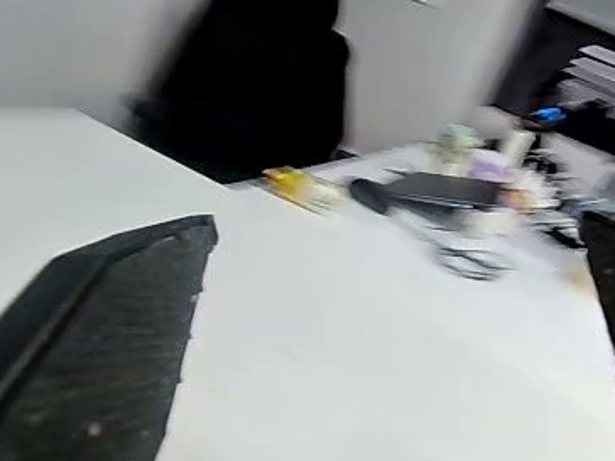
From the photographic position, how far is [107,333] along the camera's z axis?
0.067m

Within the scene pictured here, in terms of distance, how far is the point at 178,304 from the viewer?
0.083 meters

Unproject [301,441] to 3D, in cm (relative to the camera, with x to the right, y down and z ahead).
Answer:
(-0.2, 13.2, 33.8)

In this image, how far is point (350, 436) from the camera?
35.5cm

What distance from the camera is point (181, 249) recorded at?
0.082 metres

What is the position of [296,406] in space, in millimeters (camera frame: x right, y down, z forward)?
(-6, 120, 366)

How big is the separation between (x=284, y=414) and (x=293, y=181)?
402 mm

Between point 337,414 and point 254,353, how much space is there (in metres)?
0.077

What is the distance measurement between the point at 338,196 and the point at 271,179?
0.319 feet

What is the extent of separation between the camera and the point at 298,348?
42.5 cm

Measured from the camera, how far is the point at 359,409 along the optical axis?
15.01 inches

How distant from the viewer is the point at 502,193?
0.984m

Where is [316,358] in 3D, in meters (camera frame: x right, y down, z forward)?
(0.009, 0.102, 0.422)

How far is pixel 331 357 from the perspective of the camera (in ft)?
1.403

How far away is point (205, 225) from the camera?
9.4 cm

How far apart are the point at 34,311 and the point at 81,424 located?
14 mm

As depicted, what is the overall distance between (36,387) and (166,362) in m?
0.025
